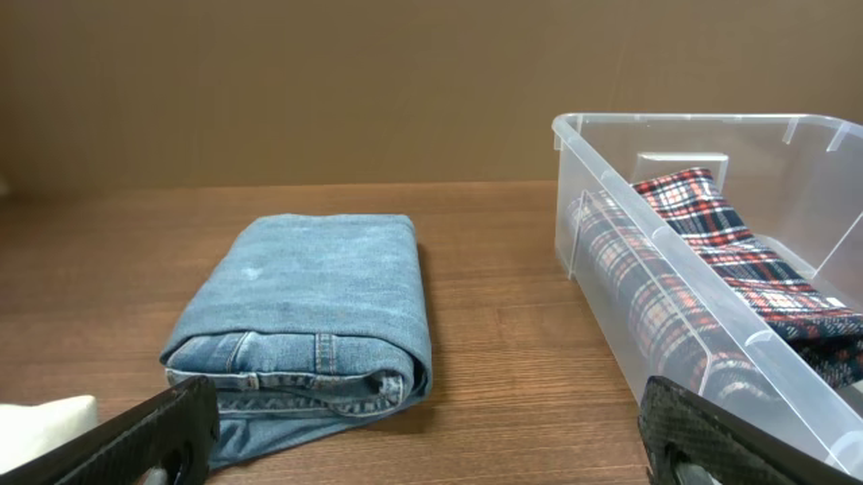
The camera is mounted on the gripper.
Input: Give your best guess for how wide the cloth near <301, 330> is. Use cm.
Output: 17.7
